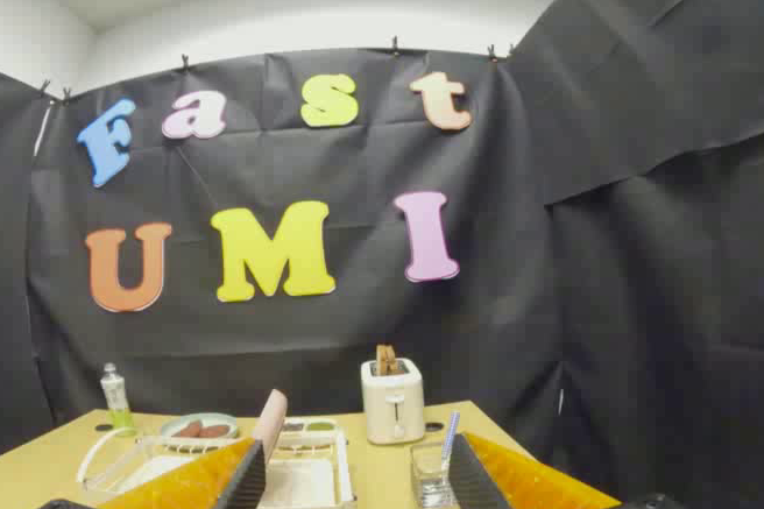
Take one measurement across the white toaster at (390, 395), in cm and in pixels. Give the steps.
Actual size ≈ 12.1 cm
Opposite edges: (363, 398), (423, 392)
Size in pixels = √((423 − 363)² + (398 − 392)²) = 60 px
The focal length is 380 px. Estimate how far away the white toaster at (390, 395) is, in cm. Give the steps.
Depth = focal length × actual size / size in pixels = 380 × 12.1 / 60 = 76.6 cm
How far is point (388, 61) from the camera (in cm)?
112.0
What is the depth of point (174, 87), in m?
1.029
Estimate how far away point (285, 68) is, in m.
1.078
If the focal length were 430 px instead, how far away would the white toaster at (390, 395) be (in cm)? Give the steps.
Depth = focal length × actual size / size in pixels = 430 × 12.1 / 60 = 86.7 cm
